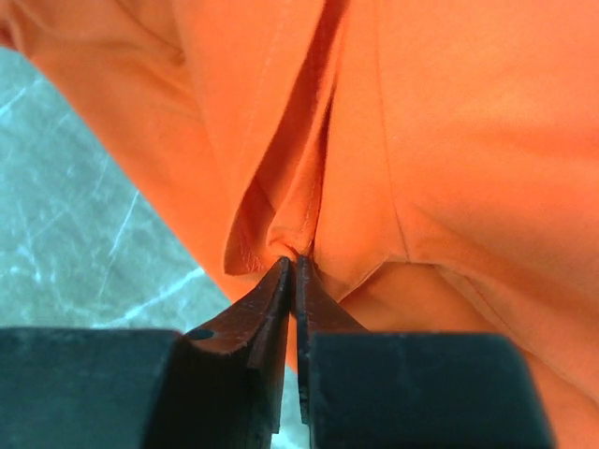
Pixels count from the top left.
Input: Please report the left/right offset of the orange cloth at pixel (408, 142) from the gripper. (in inches) Digits only. Use signs: + is right.
Output: 1.4
Input: Estimate how much forward motion is left before the fingertips draw level with the orange cloth. (in inches) Digits only.
Output: 0.4
